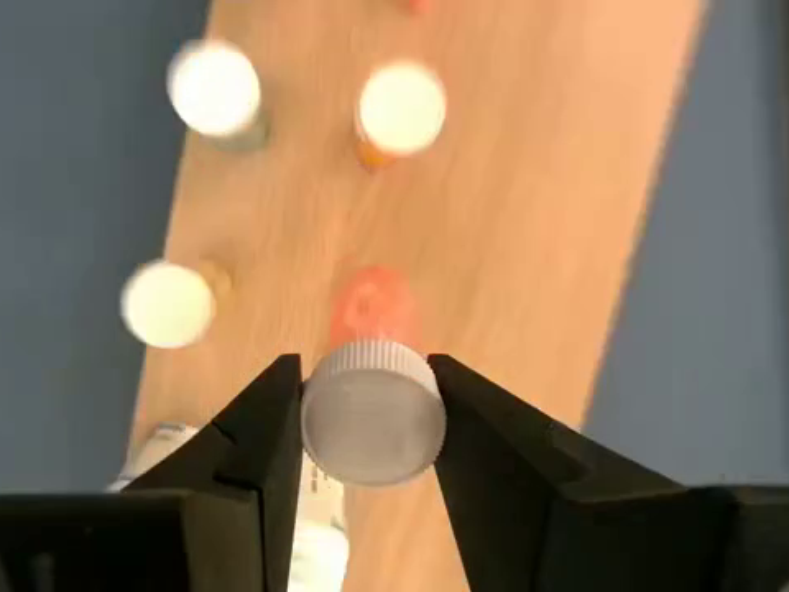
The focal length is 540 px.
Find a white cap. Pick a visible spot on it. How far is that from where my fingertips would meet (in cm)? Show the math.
Where the fingertips would meet: at (379, 385), depth ≈ 10.9 cm
White cap: at (372, 403), depth ≈ 8.9 cm
Ahead = object depth − fingertip depth = 8.9 − 10.9 = -2.0 cm
Right of the fingertips ≈ -0.3 cm
Down from the fingertips ≈ 0.0 cm
Straight-line distance = √(ahead² + right² + down²) = √((-2.0)² + (-0.3)² + 0.0²) = 2.0 cm
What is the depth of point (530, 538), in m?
0.066
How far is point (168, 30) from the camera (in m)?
0.253
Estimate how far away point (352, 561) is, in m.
0.237
